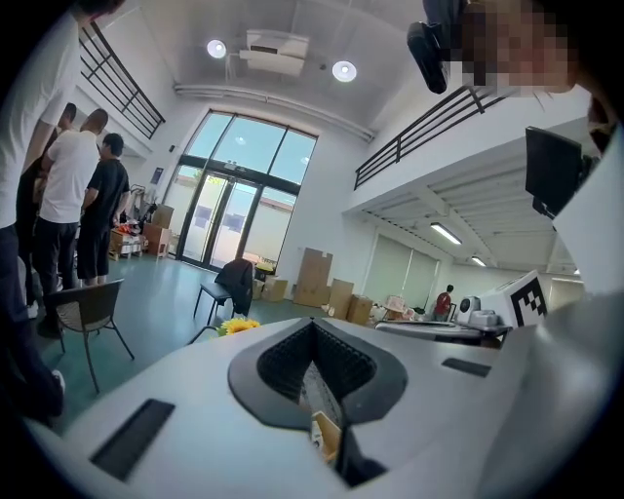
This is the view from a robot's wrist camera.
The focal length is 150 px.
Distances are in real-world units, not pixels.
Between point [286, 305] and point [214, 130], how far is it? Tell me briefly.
Close to 5.16 m.
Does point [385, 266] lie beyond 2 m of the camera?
Yes
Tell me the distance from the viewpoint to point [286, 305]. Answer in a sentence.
I'd say 2.81 m.
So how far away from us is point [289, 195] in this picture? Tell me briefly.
Somewhere near 3.64 m.
